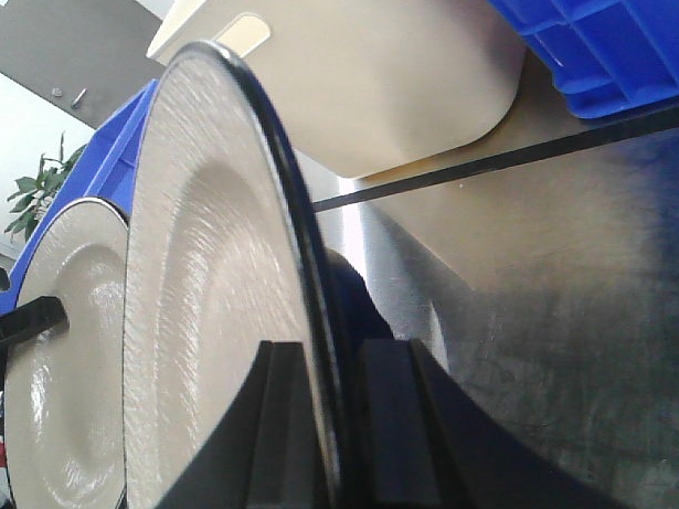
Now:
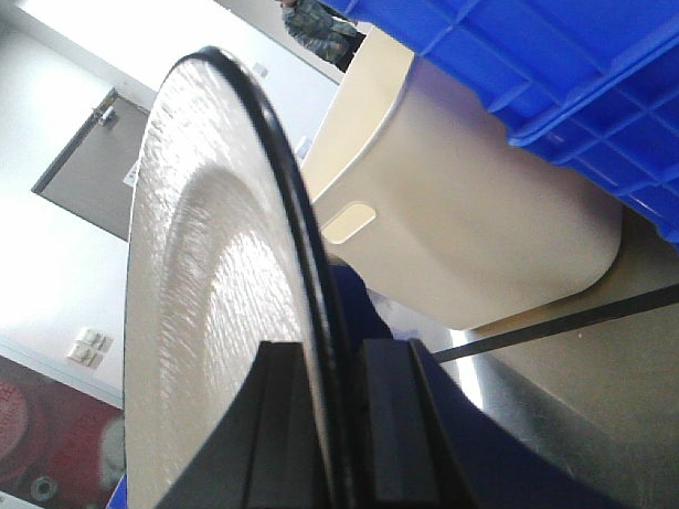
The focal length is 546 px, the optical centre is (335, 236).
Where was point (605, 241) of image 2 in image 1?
[502, 90]
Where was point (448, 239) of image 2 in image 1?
[347, 71]
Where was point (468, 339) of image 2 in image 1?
[356, 187]
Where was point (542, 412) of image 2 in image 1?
[414, 254]
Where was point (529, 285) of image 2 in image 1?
[422, 133]
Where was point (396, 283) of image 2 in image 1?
[289, 119]
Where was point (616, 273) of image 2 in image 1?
[506, 126]
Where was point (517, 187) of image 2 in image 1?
[425, 18]
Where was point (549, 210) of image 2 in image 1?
[453, 50]
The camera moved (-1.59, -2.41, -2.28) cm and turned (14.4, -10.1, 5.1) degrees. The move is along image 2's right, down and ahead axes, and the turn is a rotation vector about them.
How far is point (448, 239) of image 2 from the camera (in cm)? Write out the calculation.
Same point in image 1: (347, 71)
Lens distortion: small
Corrected for the turn = (347, 71) rotated by (-14.4, 10.1, -5.1) degrees = (434, 207)
Disparity in y = 207 - 239 = -32 px
Pixels from centre = 207 - 236 = -29 px
Depth = (focal length × move down - pixels from centre × move ahead) / disparity = (546 × (-2.41) - (-29) × (-2.28)) / (-32) = (-1315.86 - 66.12) / (-32) = -1381.98 / (-32) = 43.2 cm
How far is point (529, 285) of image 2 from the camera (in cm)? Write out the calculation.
Same point in image 1: (422, 133)
Lens distortion: small
Corrected for the turn = (422, 133) rotated by (-14.4, 10.1, -5.1) degrees = (519, 258)
Disparity in y = 258 - 285 = -27 px
Pixels from centre = 258 - 236 = 22 px
Depth = (focal length × move down - pixels from centre × move ahead) / disparity = (546 × (-2.41) - 22 × (-2.28)) / (-27) = (-1315.86 - (-50.16)) / (-27) = -1265.7 / (-27) = 46.9 cm
